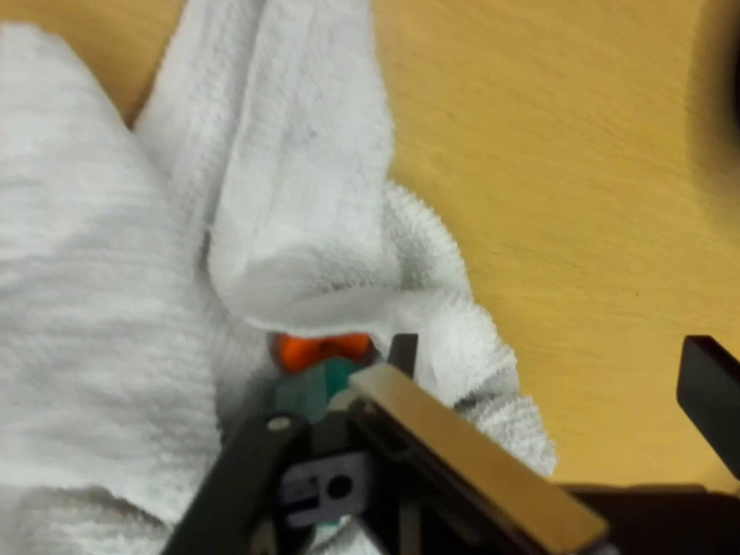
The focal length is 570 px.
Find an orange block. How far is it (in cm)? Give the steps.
Position in the image: (317, 351)
Opposite edges: (277, 353), (368, 353)
Apparent size = 368 − 277 = 91 px
Real size ≈ 3.7 cm
Depth = focal length × real size / apparent size = 570 × 3.7 / 91 = 23.2 cm
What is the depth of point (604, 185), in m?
0.315
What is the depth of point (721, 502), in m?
0.092
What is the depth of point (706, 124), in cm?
34.6
